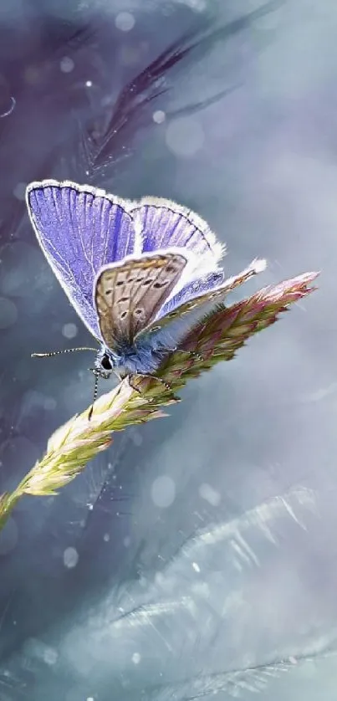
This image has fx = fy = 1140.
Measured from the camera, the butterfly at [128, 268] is 0.097 meters away.
